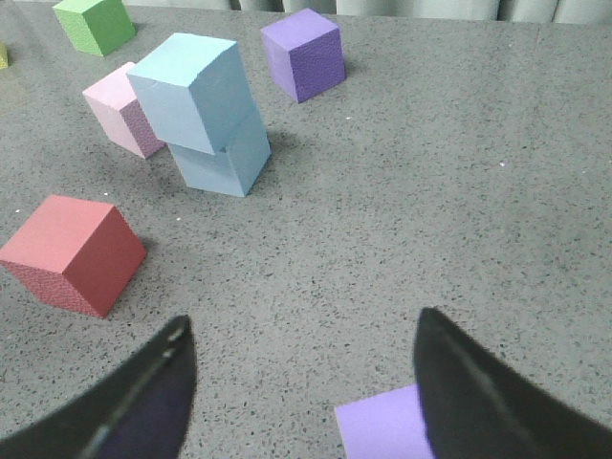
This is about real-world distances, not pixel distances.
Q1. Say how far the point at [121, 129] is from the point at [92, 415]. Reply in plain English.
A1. The estimated distance from the point at [92, 415] to the point at [121, 129] is 42.1 cm.

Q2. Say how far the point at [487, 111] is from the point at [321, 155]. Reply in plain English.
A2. The estimated distance from the point at [321, 155] to the point at [487, 111] is 15.9 cm.

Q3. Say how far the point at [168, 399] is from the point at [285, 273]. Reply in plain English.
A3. The estimated distance from the point at [285, 273] to the point at [168, 399] is 26.2 cm.

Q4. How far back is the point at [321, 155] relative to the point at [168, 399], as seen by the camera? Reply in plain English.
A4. The depth gap between the point at [168, 399] and the farther point at [321, 155] is 34.2 cm.

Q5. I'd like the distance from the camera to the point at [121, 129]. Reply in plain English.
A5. Along the camera's viewing axis, the point at [121, 129] is 45.2 cm out.

